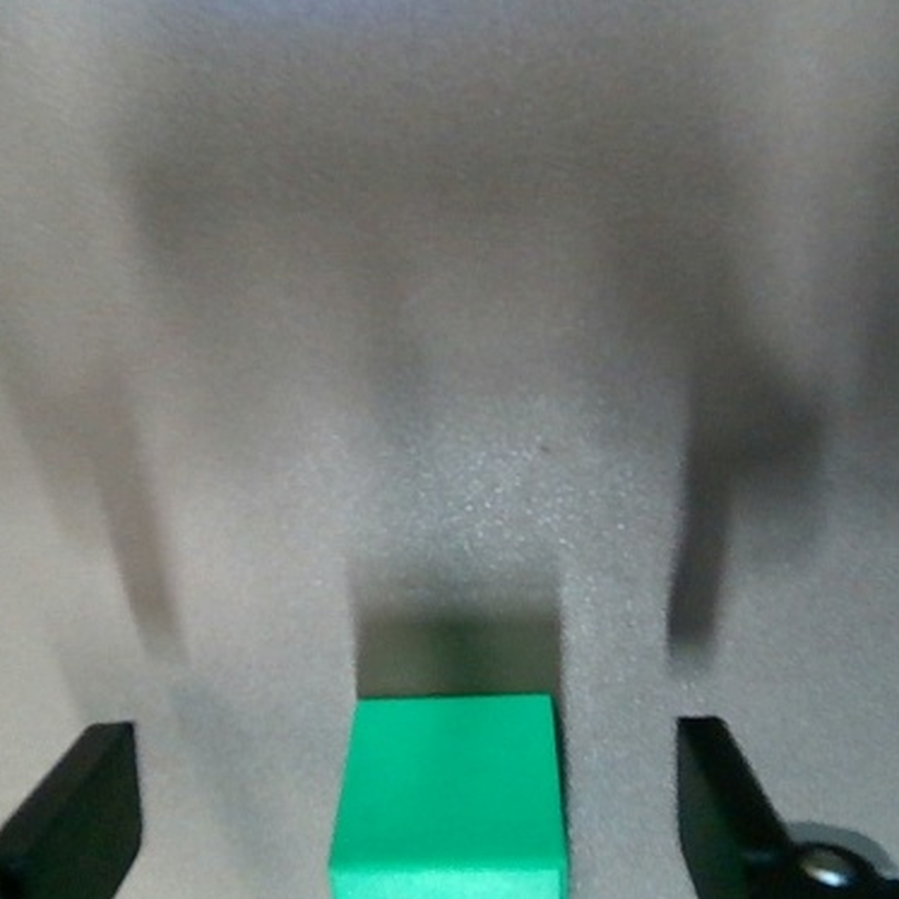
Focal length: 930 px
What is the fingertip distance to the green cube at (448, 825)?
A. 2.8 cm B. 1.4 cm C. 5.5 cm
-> A.
